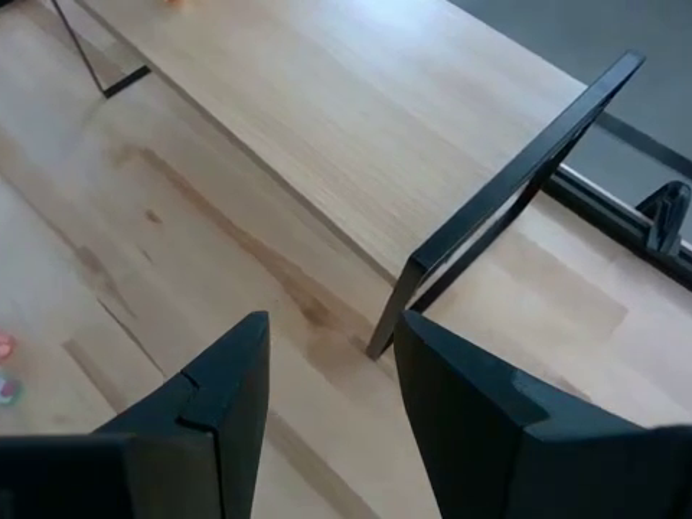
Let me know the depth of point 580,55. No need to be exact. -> The depth is 176 cm.
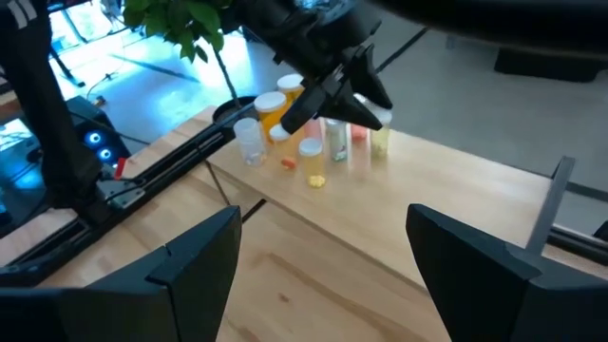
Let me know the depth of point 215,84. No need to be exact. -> The depth is 289 cm.
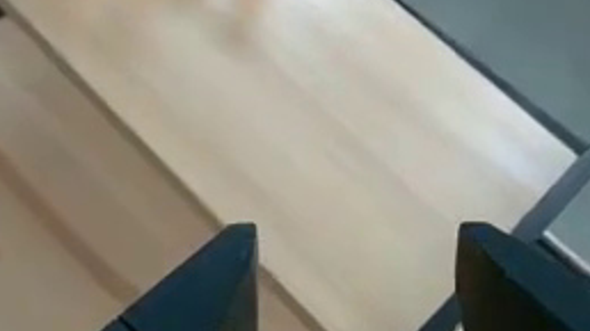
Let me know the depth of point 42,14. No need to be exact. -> The depth is 38 cm.
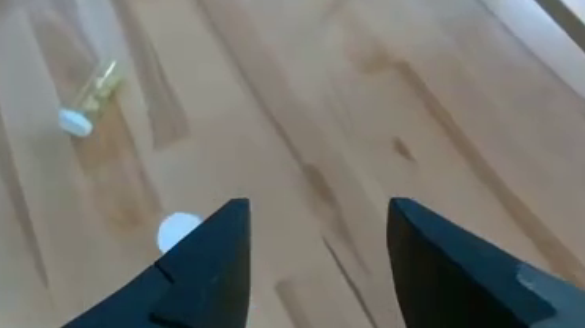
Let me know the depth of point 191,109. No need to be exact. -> The depth is 39 cm.
